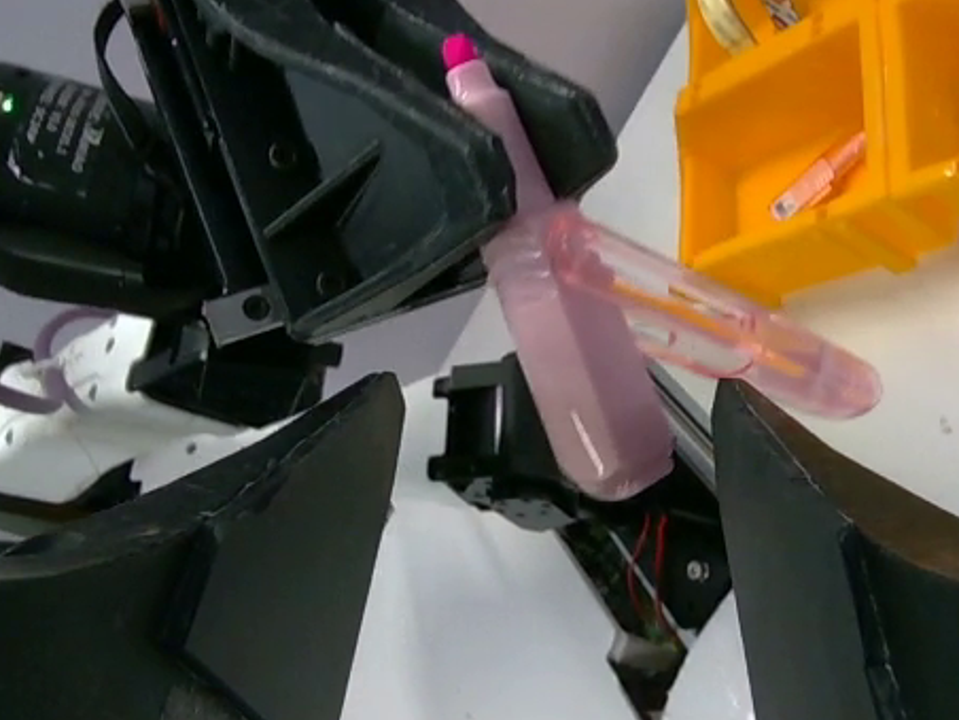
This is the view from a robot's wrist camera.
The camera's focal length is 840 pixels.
[request] depth of the pink pen @ <616, 387>
Use inches.
[reply] 5.0 in
[request] how far left or right do the fingers have to go to be in line with the pink pen @ <616, 387>
Use inches.
[reply] right: 0.4 in
